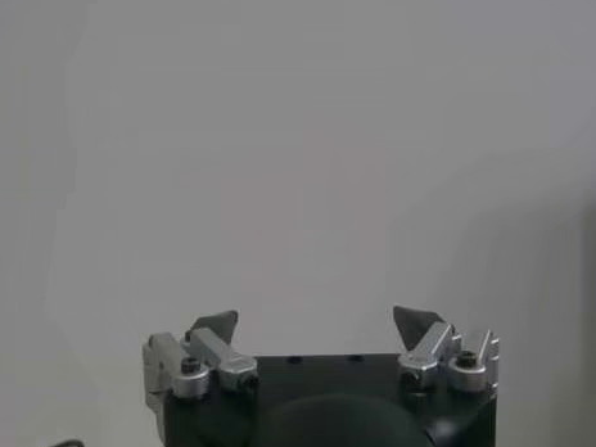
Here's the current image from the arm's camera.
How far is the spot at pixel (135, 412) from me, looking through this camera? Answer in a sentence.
The range from the camera to the spot at pixel (135, 412) is 48.9 centimetres.
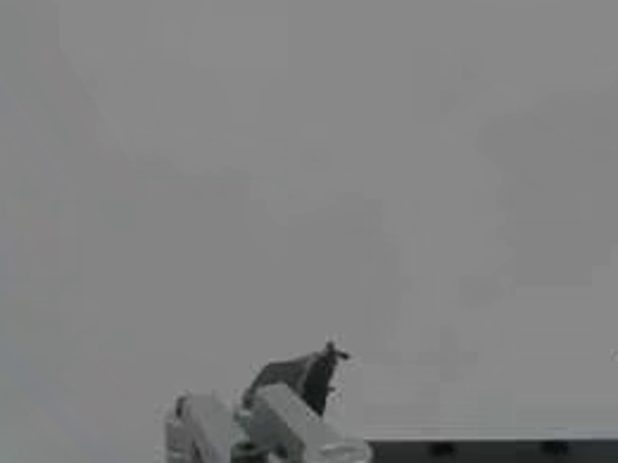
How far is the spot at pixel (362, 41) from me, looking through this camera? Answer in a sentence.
The range from the camera to the spot at pixel (362, 41) is 62.4 centimetres.
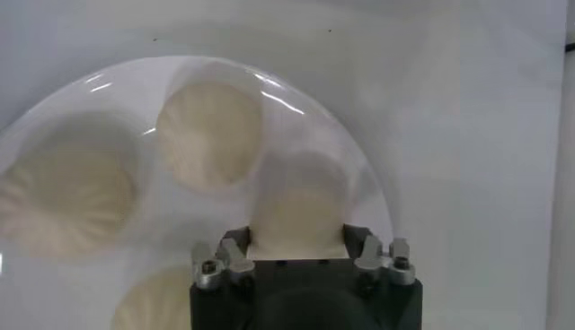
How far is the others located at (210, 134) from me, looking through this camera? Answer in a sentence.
The range from the camera to the others located at (210, 134) is 21.7 centimetres.
